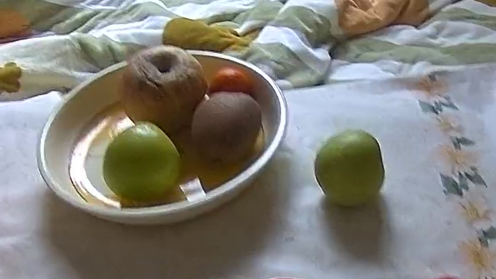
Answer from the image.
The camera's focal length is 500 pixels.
**If the centre marker had to be moved to sit on the green apple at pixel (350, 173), should the marker go left or right?**
right

**If the robot turned its wrist camera as little as possible so that the green apple just slipped out of view, would it turn left or right?**
left

